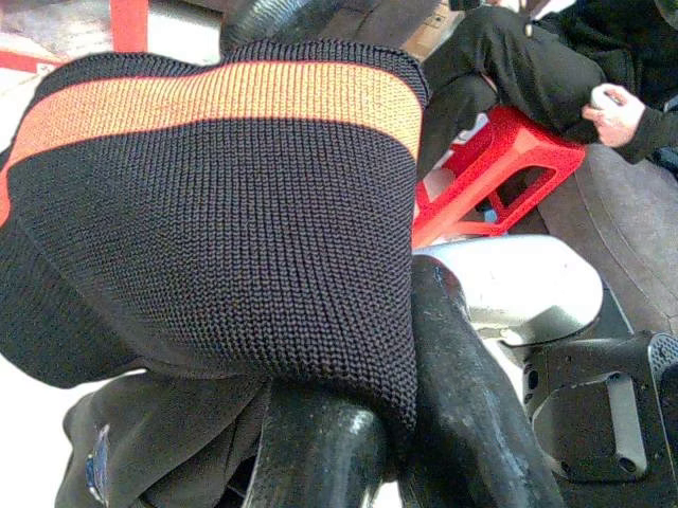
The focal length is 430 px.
Which is closer to the camera if you compare pixel (661, 180) and the seated person at (551, 64)?
Answer: The seated person at (551, 64).
What's the z-distance of pixel (573, 188) from the camera (cm)? Roughly is fine.
Answer: About 116 cm.
Is pixel (24, 467) more remote from the camera than pixel (370, 209)? Yes or no?
Answer: Yes.
Estimate how far from the lens pixel (233, 294) is. I need it in cm. Roughly is fine.
Answer: About 6 cm.
Which of pixel (601, 76) and pixel (59, 189) is the camera farther from?
Answer: Pixel (601, 76).
How far is pixel (233, 294) away from the seated person at (551, 64) (cm)? Roughly is fine.
Answer: About 97 cm.
